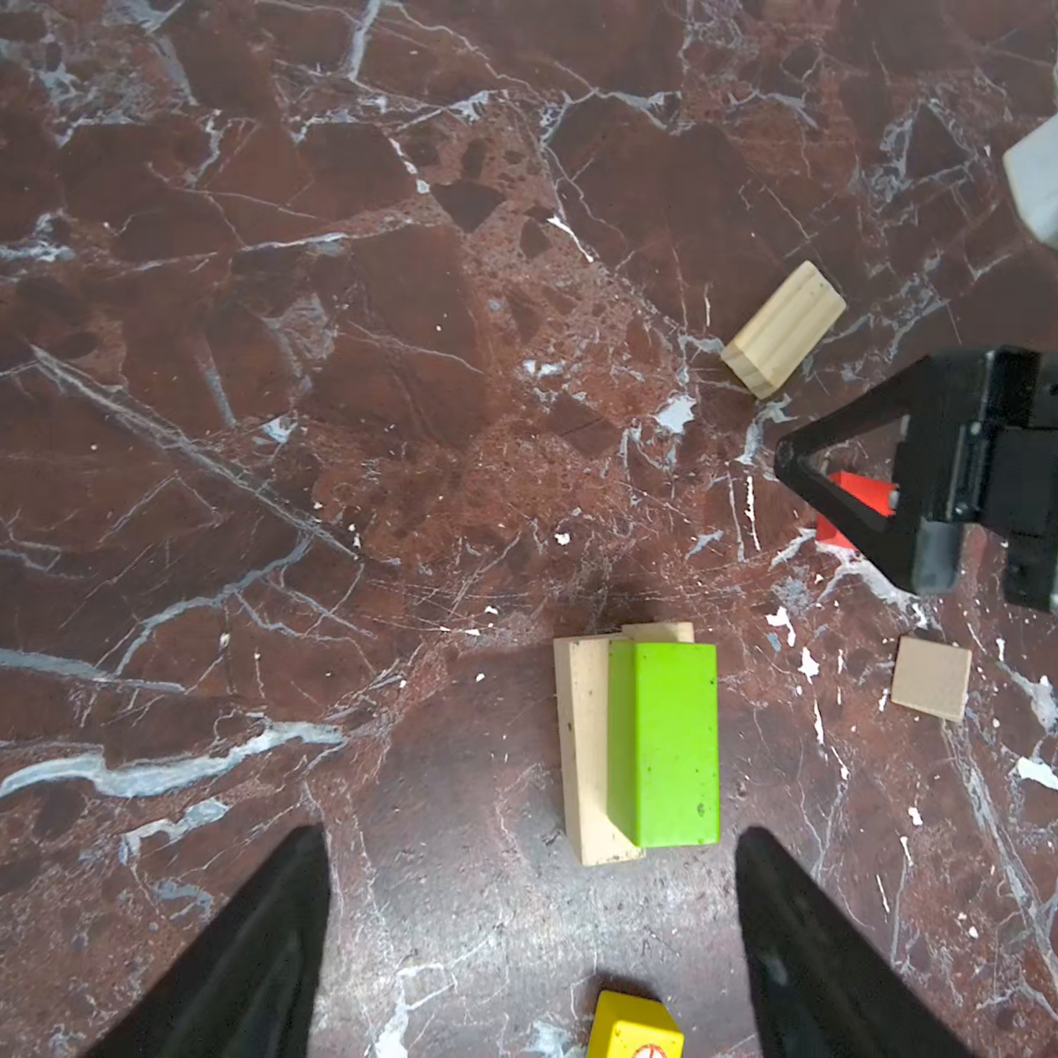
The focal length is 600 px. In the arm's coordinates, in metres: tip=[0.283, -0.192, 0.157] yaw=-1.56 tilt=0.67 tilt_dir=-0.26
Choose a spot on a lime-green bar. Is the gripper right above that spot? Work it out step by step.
Lime-green bar: at (662, 677)
Going straight down, the gripper lands at: (454, 733)
Offset right in the picture ≈ 0.063 m
Offset up in the picture ≈ 0.022 m
Picture right, in the arm's axes = (cos(yaw), sin(yaw)) = (cos(-1.56), sin(-1.56)) = (0.011, -1.000)
Picture up, in the arm's axes = (-sin(yaw), cos(yaw)) = (1.000, 0.011)
Move = offset right * picture right + offset up * picture up = 0.063 * (0.011, -1.000) + 0.022 * (1.000, 0.011) = (0.023, -0.063) m
Goal = tip + move = (0.283, -0.192) + (0.023, -0.063) = (0.306, -0.255) m
Distance to move = sqrt(0.023^2 + (-0.063)^2) = 0.067 m
Lined up (within 0.02 m)? 0.067 >= 0.02, so no
